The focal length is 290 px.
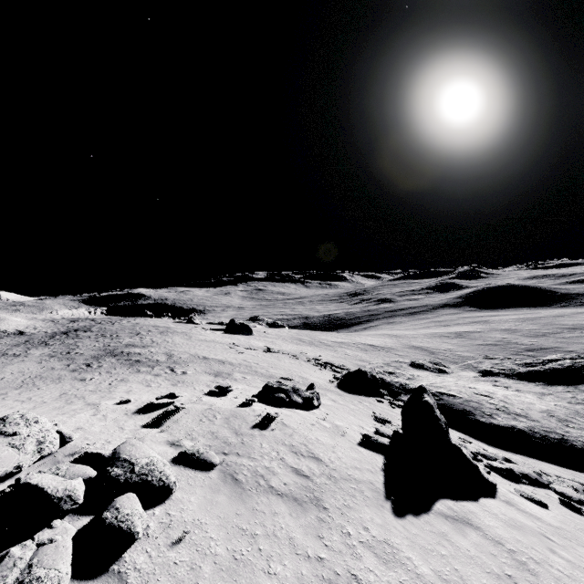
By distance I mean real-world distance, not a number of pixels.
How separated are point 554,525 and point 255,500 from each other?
9599 millimetres

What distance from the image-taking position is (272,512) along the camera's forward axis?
264 inches

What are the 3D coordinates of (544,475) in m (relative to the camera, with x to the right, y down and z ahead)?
(11.35, 8.27, 13.13)

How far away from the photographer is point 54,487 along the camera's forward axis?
538cm

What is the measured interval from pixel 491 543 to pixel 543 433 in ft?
53.1

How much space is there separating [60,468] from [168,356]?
22643mm

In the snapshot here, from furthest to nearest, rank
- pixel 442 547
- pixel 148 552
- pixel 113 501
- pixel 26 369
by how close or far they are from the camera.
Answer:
pixel 26 369 > pixel 442 547 > pixel 113 501 > pixel 148 552

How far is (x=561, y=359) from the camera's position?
3369 centimetres

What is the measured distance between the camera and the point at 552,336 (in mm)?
61000

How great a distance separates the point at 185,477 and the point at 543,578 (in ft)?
27.8

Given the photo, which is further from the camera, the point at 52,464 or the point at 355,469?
the point at 355,469

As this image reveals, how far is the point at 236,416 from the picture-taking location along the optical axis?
448 inches

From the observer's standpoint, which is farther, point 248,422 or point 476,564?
point 248,422

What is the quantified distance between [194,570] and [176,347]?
1163 inches

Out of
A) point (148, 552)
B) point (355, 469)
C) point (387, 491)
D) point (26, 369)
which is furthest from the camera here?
point (26, 369)

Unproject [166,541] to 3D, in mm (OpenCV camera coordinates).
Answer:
(-2355, 4684, 5480)

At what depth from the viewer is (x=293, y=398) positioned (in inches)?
568

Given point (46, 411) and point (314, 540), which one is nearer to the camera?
point (314, 540)

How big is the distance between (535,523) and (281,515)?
26.9 ft

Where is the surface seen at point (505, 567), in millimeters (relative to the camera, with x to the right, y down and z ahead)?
(4846, 6231, 6613)

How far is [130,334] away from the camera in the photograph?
135 feet

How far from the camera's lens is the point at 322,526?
665 cm

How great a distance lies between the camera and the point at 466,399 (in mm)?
22812
